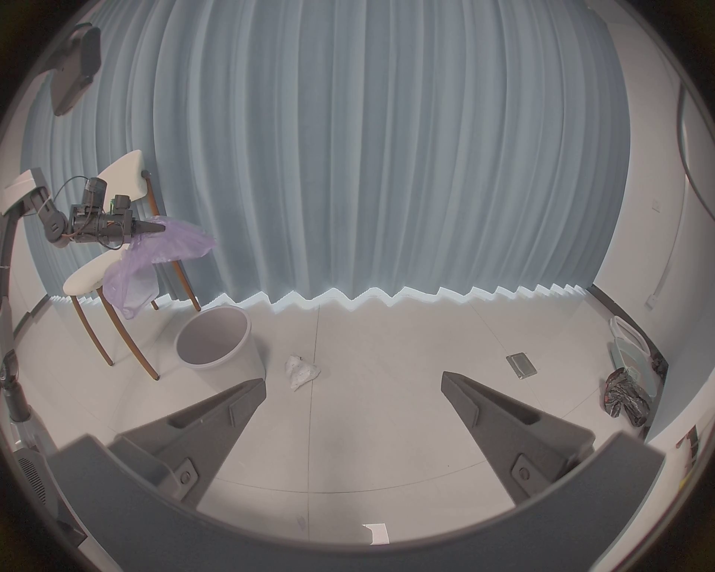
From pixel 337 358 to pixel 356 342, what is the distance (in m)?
0.102

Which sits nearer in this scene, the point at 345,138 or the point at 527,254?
the point at 345,138

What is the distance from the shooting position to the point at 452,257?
32.82 inches

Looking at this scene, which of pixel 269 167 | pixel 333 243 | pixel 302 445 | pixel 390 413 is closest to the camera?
pixel 302 445

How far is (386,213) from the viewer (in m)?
0.718

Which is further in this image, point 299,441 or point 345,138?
point 345,138

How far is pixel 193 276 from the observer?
2.430ft

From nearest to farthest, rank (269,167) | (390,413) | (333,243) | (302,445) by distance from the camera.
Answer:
(302,445) → (390,413) → (269,167) → (333,243)

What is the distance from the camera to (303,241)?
72.0 centimetres

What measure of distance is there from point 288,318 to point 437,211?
782mm

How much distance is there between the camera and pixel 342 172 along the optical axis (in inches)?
24.70

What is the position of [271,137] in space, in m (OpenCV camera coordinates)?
(-0.310, -0.549, 0.561)

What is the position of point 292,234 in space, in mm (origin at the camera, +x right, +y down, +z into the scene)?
(-260, -216, 747)

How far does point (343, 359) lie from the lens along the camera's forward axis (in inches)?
25.97

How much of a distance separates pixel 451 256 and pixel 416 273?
0.619ft

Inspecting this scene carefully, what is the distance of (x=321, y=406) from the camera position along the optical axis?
512 millimetres

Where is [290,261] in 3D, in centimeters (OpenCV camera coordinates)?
(-29.8, -11.6, 84.4)

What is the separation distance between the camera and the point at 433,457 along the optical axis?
37.8 cm

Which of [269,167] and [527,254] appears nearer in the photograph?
[269,167]

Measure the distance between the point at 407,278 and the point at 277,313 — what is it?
25.14 inches

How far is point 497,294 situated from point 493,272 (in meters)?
0.182

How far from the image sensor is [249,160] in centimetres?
53.9

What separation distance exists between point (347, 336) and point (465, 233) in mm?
678
